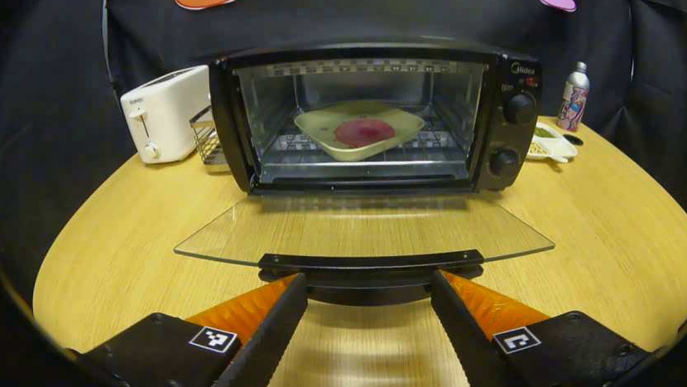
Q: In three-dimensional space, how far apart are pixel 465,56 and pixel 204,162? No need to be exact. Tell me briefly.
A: Around 383 mm, point to point.
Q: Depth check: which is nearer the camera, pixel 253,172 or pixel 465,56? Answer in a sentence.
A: It looks like pixel 465,56 is nearer.
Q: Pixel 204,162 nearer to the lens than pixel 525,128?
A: No
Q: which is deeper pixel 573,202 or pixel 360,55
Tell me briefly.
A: Farther: pixel 573,202
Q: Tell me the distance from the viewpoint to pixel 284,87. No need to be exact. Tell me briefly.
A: Around 358 mm.
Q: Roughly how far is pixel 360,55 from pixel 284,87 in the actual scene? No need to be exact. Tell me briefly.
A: About 200 mm apart.
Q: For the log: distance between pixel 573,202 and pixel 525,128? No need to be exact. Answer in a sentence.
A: I'd say 168 mm.
